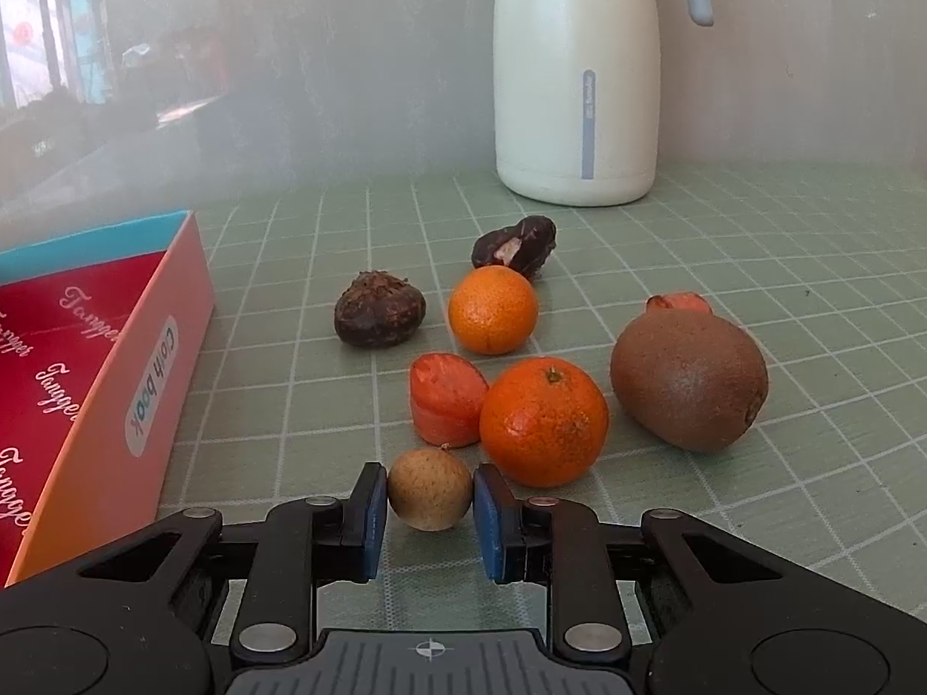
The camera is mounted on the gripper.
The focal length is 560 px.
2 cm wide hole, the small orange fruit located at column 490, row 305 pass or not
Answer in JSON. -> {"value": false}
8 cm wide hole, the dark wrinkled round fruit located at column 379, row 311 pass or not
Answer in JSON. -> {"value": true}
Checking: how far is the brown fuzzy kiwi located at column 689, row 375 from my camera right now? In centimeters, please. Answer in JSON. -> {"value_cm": 16.1}
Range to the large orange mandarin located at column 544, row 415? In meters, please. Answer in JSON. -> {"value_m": 0.154}
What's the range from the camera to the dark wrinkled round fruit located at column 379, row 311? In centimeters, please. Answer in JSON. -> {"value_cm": 23.3}
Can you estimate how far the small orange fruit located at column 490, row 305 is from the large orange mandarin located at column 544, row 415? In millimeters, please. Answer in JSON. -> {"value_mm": 74}
